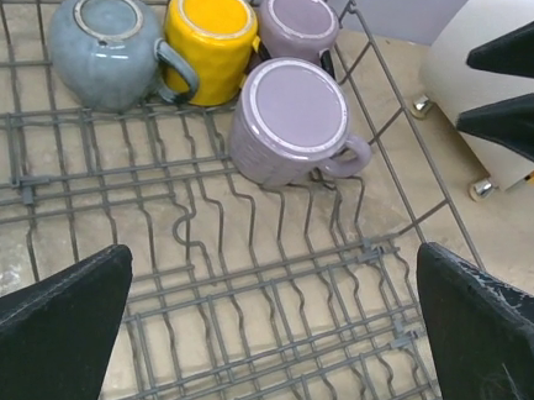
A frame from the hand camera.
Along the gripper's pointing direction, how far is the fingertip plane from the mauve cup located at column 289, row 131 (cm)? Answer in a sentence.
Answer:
Only counting the approach direction, the mauve cup located at column 289, row 131 is forward of the fingertip plane by 21.9 centimetres.
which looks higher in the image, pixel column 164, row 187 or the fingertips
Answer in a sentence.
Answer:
Pixel column 164, row 187 is higher in the image.
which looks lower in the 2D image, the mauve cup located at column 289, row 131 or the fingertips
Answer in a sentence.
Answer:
In the 2D image, the fingertips appear lower than the mauve cup located at column 289, row 131.
